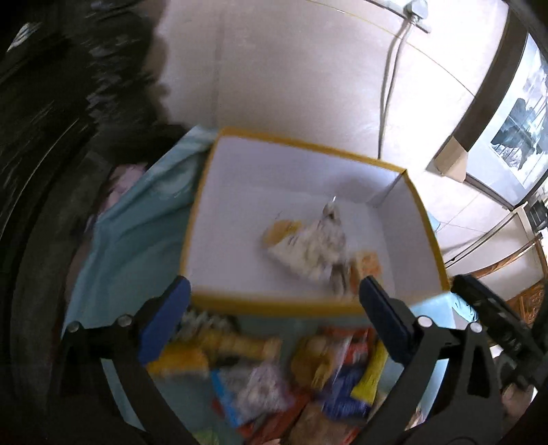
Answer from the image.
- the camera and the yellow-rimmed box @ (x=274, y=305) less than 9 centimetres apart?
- No.
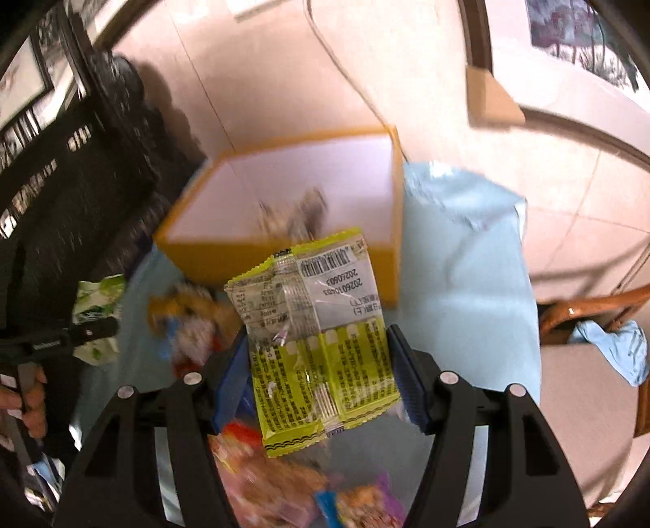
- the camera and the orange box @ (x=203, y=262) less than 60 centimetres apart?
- Yes.
